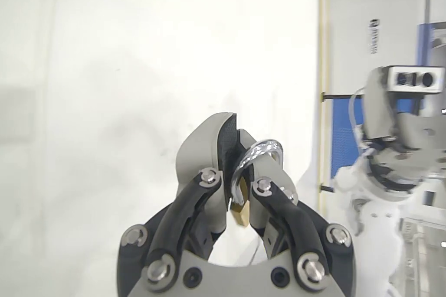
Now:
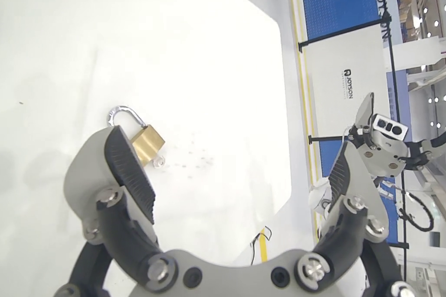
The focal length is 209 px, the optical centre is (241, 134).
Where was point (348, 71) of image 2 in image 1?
[375, 21]
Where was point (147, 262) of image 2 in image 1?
on the gripper
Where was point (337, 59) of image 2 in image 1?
[365, 5]
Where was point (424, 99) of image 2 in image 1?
[445, 58]
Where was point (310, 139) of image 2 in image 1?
[324, 96]
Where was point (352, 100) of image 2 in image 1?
[375, 55]
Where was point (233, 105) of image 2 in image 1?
[265, 65]
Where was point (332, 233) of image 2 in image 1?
on the gripper
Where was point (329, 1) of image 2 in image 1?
out of view
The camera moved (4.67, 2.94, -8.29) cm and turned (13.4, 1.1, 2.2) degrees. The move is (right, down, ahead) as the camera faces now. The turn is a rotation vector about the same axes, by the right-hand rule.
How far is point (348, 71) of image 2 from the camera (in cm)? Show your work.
Match in image 1: (375, 21)
Lens distortion: too large to triangulate
Estimated depth ≈ 265.0 cm
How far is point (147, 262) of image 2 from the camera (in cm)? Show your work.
Match in image 1: it moves with the camera, so can't triangulate
Estimated depth ≈ 6.2 cm
